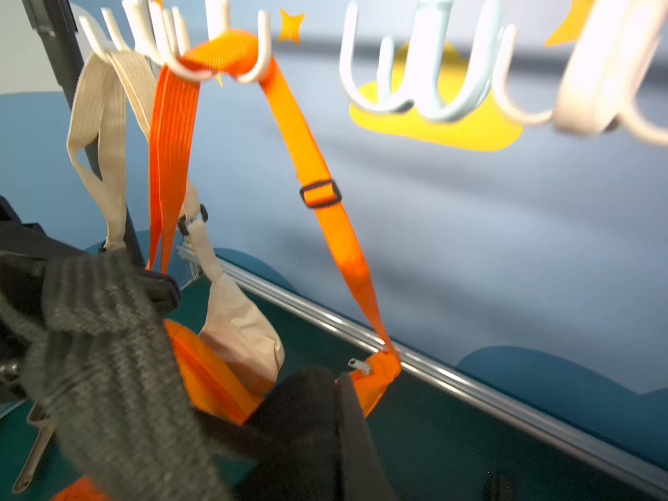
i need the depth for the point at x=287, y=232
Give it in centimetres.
68.0 centimetres or so.

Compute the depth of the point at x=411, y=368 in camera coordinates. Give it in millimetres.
The camera is 631 millimetres from the point at x=411, y=368.

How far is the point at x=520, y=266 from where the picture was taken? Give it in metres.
About 0.468 metres.

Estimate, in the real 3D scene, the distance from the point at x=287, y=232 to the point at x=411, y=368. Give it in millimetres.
The distance is about 402 millimetres.

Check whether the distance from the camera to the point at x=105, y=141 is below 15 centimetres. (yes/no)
No

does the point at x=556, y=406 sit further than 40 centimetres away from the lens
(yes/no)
Yes

